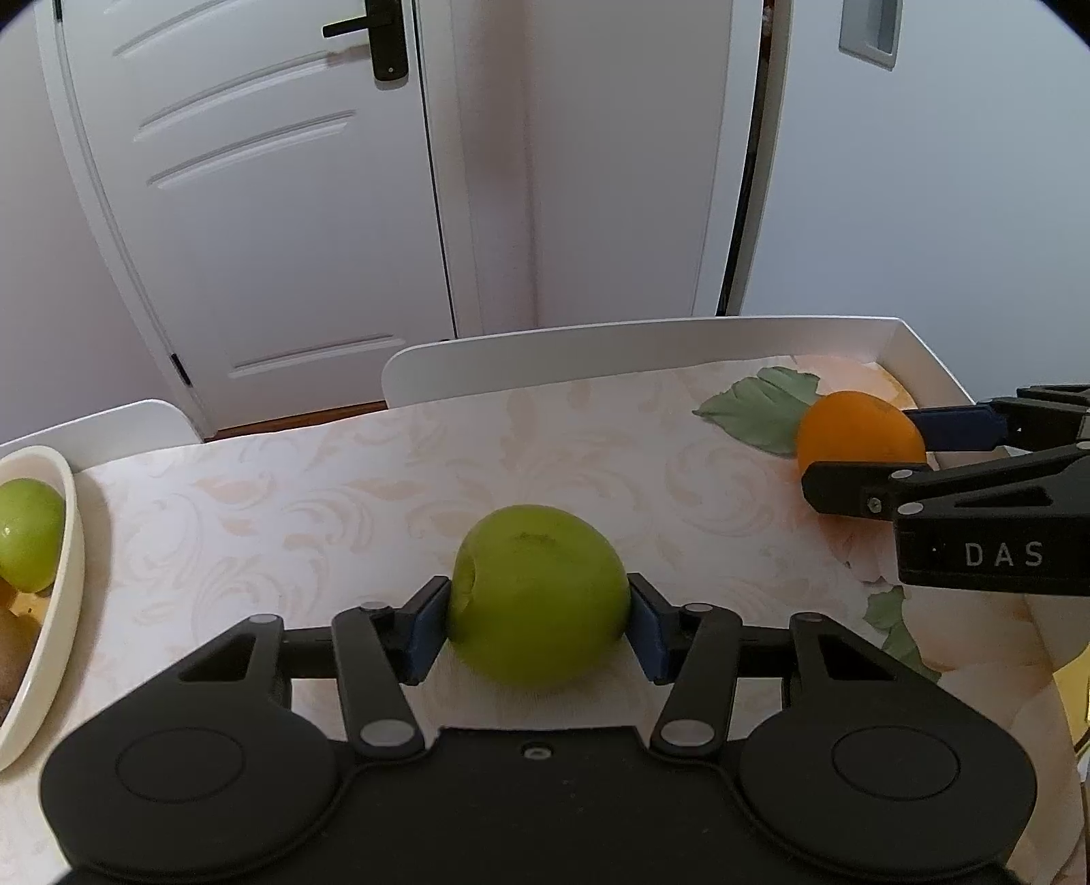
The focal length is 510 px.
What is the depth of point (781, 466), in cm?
20.5
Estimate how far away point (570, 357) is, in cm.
21.9
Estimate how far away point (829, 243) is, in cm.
26.4
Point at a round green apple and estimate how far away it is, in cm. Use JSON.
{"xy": [541, 599], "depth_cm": 11.7}
